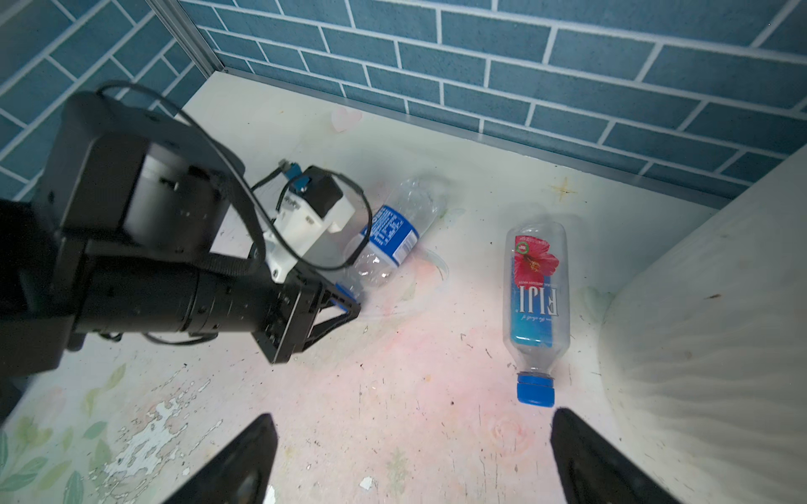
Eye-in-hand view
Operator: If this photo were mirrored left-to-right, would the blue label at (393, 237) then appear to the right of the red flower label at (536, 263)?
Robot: yes
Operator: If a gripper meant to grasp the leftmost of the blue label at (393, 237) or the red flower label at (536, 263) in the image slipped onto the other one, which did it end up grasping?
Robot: the red flower label
